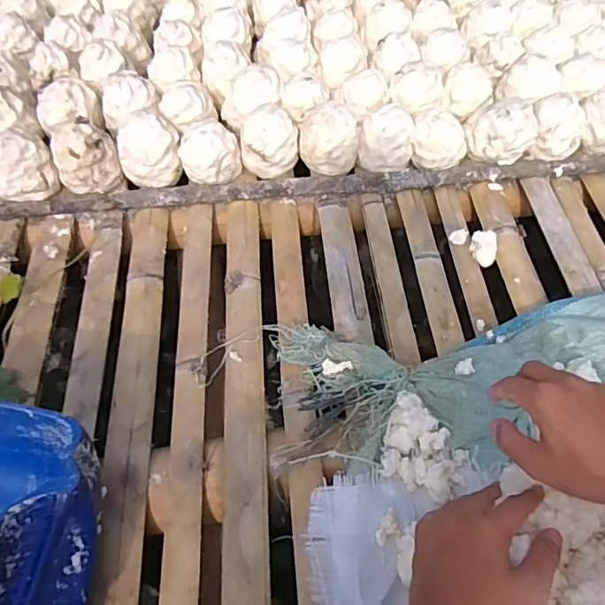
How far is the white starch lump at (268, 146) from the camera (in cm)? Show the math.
Opposite edges: (269, 103), (268, 179)
Actual span ~ 10.9 cm
Span in pixels = sqrt((269 - 268)**2 + (179 - 103)**2) = 76 px
Focal length ~ 550 px
Distance from the camera = focal length * actual span / span in pixels = 550 * 10.9 / 76 = 78.9 cm
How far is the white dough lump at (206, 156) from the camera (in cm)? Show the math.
Opposite edges: (177, 153), (240, 153)
Actual span ~ 8.9 cm
Span in pixels = 240 - 177 = 63 px
Distance from the camera = focal length * actual span / span in pixels = 550 * 8.9 / 63 = 77.7 cm
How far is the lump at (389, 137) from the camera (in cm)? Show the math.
Opposite edges: (388, 104), (388, 172)
Actual span ~ 10.1 cm
Span in pixels = 172 - 104 = 68 px
Distance from the camera = focal length * actual span / span in pixels = 550 * 10.1 / 68 = 81.7 cm
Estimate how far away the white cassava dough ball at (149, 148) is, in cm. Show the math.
Opposite edges: (149, 108), (149, 187)
Actual span ~ 11.2 cm
Span in pixels = 187 - 108 = 79 px
Distance from the camera = focal length * actual span / span in pixels = 550 * 11.2 / 79 = 78.0 cm
